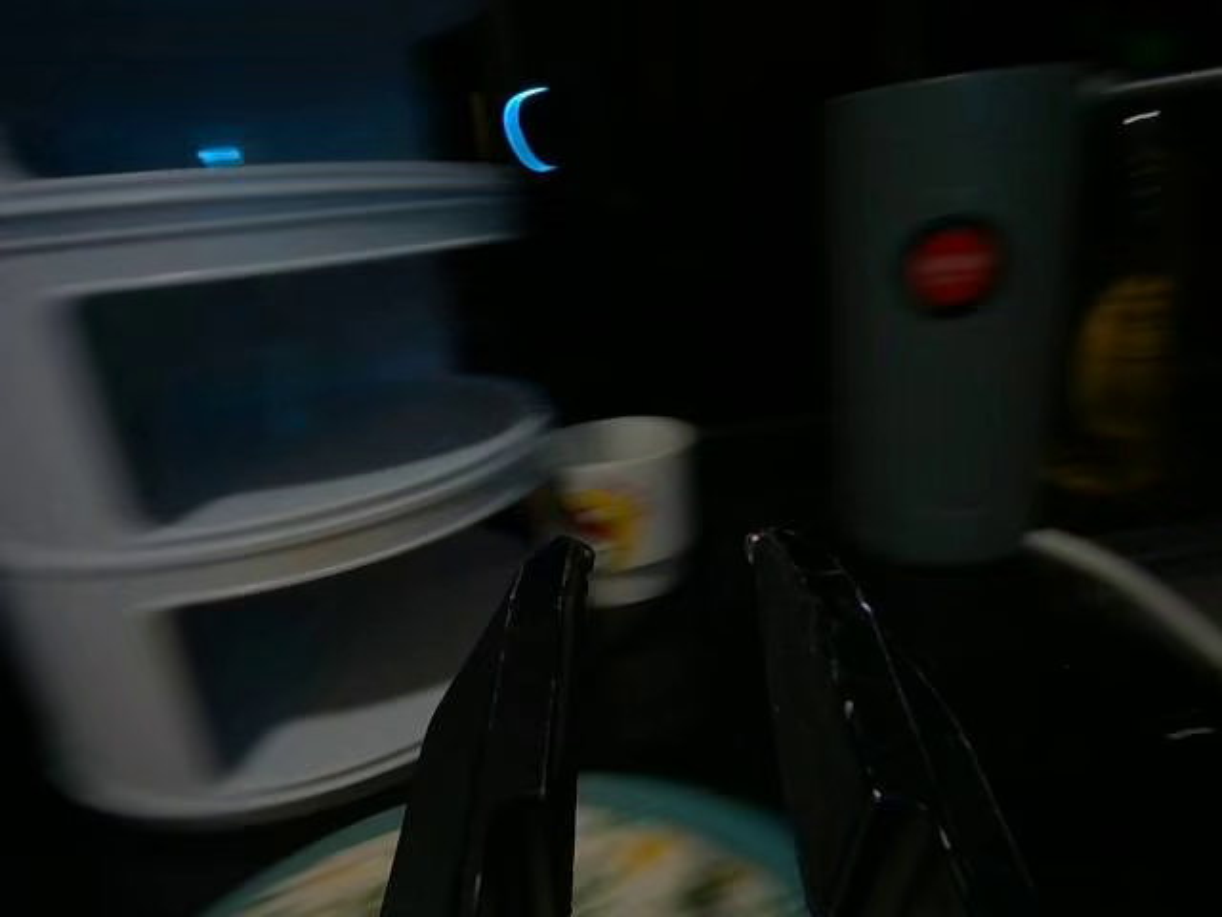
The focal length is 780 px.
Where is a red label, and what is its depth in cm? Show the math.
Location: (951, 266)
Edge pixels: (906, 274), (1001, 261)
Span in pixels = √((1001 − 906)² + (274 − 261)²) = 96 px
Physical span ≈ 4.2 cm
Distance from the camera = focal length × physical span ÷ span in pixels = 780 × 4.2 ÷ 96 = 34.1 cm
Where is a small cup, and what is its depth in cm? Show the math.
Location: (621, 469)
Edge pixels: (566, 511), (692, 511)
Span in pixels = 692 − 566 = 126 px
Physical span ≈ 6.7 cm
Distance from the camera = focal length × physical span ÷ span in pixels = 780 × 6.7 ÷ 126 = 41.5 cm
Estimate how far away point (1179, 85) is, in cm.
33.4
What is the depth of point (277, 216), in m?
0.235
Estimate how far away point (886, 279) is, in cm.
37.4
